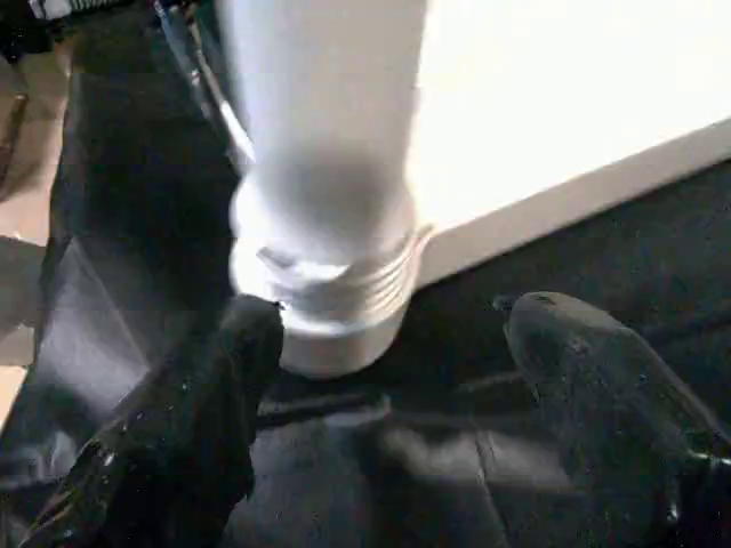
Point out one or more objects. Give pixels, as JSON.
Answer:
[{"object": "leg", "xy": [332, 275]}]

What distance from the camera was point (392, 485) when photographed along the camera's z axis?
0.155 metres

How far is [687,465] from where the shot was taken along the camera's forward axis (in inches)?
2.36
